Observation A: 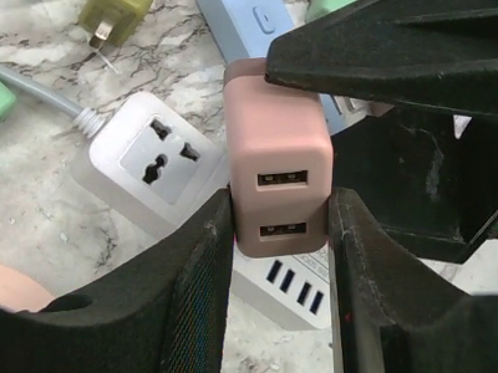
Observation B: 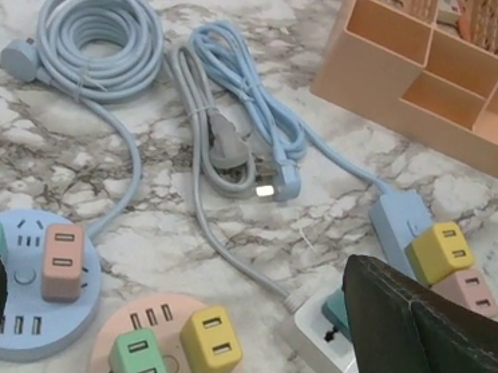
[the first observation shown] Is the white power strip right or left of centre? left
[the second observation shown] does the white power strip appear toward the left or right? right
